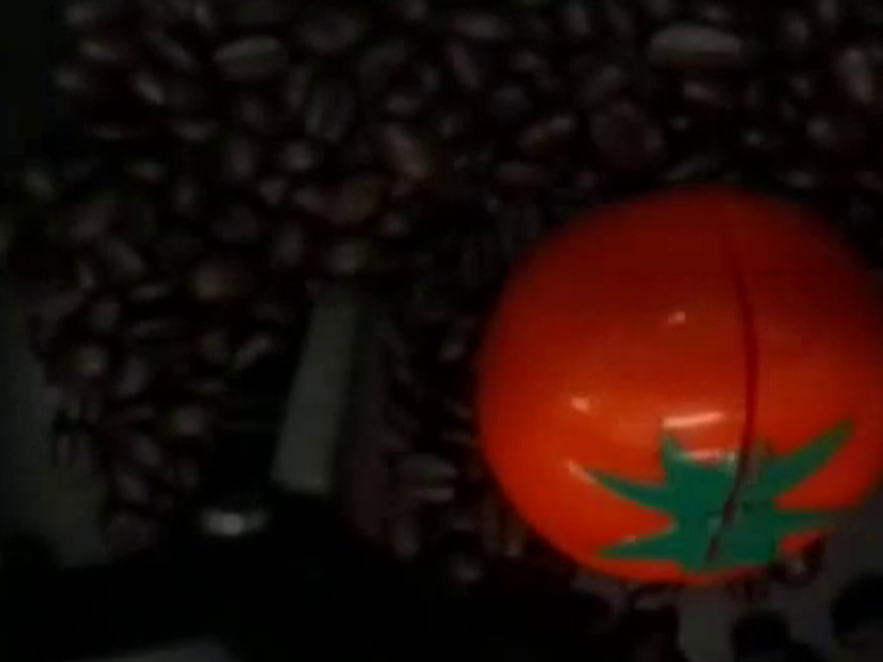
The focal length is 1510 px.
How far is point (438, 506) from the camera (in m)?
0.243
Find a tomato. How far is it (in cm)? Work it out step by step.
Pixel: (692, 359)
Endpoints: (625, 202), (753, 566)
Apparent size = sqrt((753 - 625)**2 + (566 - 202)**2) = 386 px
Real size ~ 5.3 cm
Distance = focal length * real size / apparent size = 1510 * 5.3 / 386 = 20.7 cm
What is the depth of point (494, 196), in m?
0.225
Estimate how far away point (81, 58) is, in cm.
22.3
